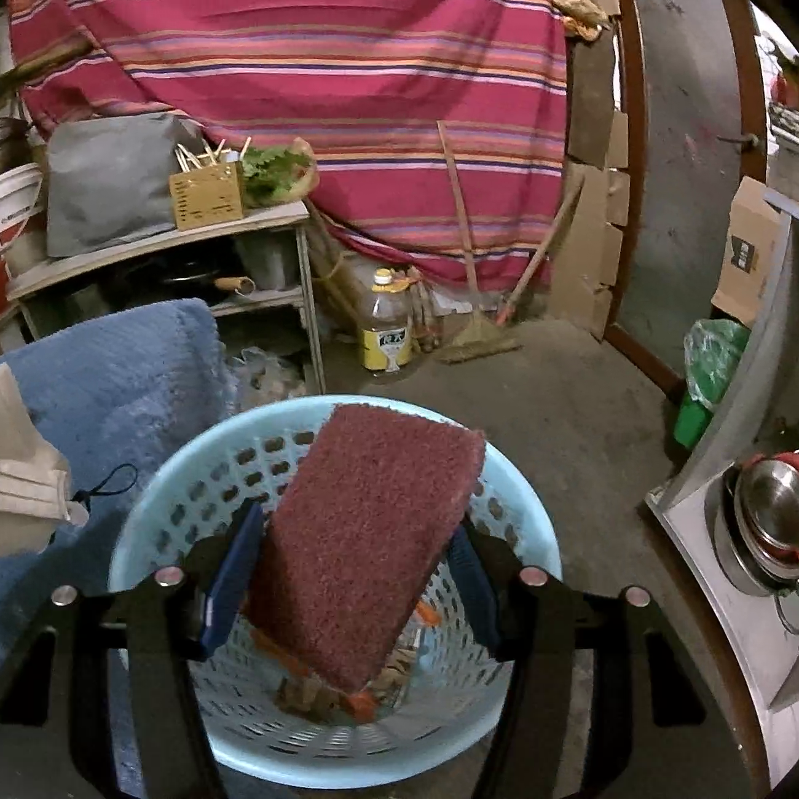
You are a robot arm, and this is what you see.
Input: Would a 29cm slot accommodate the bottle near (386, 334) widthwise?
A) Yes
B) No
Output: A
Input: what is distance between the bottle near (386, 334) and the basket near (246, 456)
A) 138.4cm
B) 82.4cm
Output: B
Input: Which sits in front relative to the camera, the basket near (246, 456) or the bottle near (386, 334)?
A) the bottle
B) the basket
Output: B
Input: What length does the bottle near (386, 334) have?
A) 62.5cm
B) 30.2cm
C) 14.5cm
D) 7.0cm
Output: B
